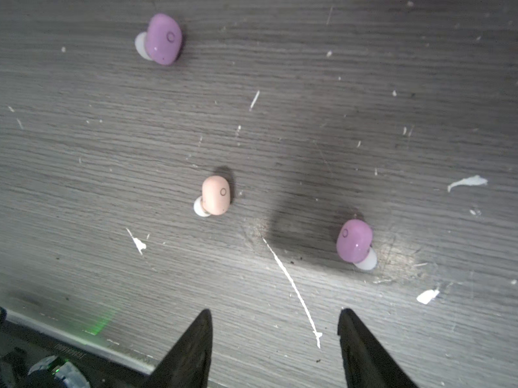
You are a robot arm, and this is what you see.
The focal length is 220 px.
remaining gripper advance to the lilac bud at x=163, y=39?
7.2 cm more.
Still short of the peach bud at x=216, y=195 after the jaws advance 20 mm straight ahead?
yes
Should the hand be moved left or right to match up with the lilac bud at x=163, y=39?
That's left.
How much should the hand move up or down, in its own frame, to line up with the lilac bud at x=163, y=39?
The gripper's vertical error to the lilac bud at x=163, y=39, expressed in its own frame, is 10.5 cm up.
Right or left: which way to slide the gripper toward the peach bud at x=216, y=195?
Left, judging by the image.
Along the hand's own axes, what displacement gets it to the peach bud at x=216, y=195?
Move 3.3 cm to the left, 3.3 cm up and 4.8 cm forward.
